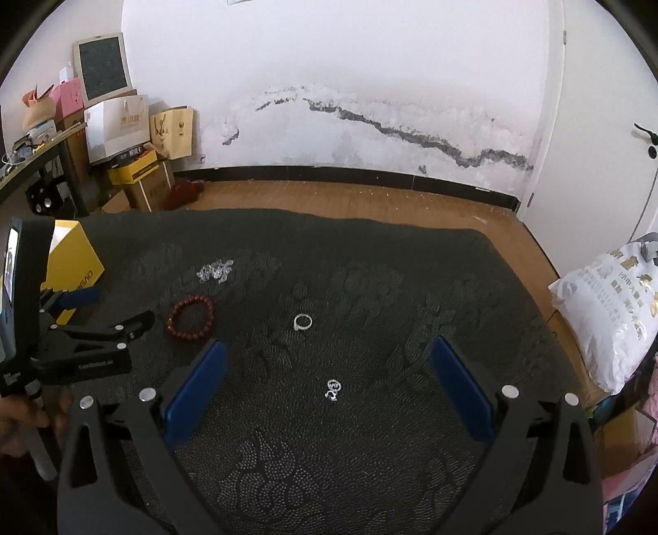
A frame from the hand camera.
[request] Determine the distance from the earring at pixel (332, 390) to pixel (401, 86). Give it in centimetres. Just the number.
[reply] 143.9
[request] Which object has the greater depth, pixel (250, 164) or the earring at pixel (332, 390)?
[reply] pixel (250, 164)
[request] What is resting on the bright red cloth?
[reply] The cloth is black, with small jewellery on it.
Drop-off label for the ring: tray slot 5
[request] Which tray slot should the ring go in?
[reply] The ring should go in tray slot 5.
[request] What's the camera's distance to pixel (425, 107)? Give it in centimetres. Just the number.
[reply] 111.8
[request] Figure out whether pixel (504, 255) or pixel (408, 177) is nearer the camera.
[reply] pixel (504, 255)
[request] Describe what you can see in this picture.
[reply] A dark patterned cloth covers a work surface with a few small pieces of jewellery on it, and black gripper arms with blue pads reach in from the lower edge. Behind it are a wooden-looking floor and a white wall with a long crack and peeling paint. Boxes are piled up on the left, and a white plastic package sits on the right near a white door.
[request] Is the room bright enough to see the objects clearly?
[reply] Yes, it is well lit.
